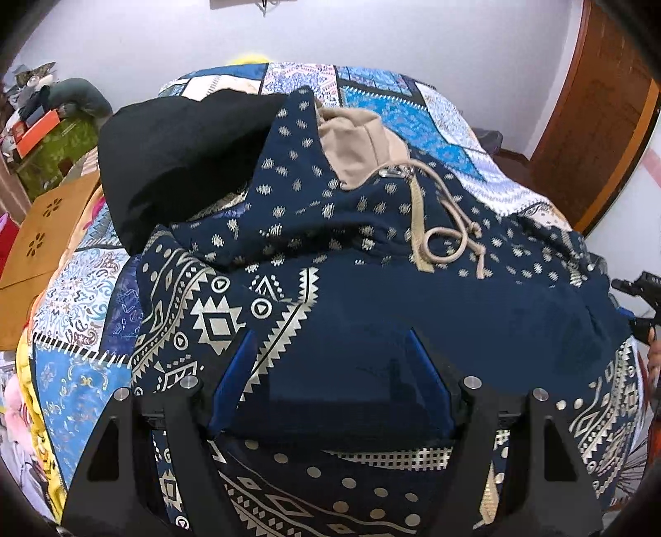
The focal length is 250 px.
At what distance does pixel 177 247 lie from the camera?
15.9 cm

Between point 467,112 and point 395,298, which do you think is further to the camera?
point 467,112

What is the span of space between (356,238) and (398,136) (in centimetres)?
20.4

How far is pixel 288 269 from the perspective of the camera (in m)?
0.185

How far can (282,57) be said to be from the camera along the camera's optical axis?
35.70 inches

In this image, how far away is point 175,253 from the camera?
0.503 ft

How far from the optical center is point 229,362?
0.084 metres

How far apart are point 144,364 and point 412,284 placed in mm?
198

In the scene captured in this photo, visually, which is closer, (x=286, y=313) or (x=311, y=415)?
(x=311, y=415)

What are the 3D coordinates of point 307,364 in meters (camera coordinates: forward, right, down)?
(0.129, -0.013, 0.053)

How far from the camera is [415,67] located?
39.78 inches

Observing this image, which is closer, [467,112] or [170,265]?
[170,265]

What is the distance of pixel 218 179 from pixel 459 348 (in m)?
0.267

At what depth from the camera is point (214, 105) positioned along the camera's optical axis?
0.664 ft

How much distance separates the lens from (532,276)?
0.651 feet

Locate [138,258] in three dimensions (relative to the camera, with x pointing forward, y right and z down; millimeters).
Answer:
(223, -216, -9)

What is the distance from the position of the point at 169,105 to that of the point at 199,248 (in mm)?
262
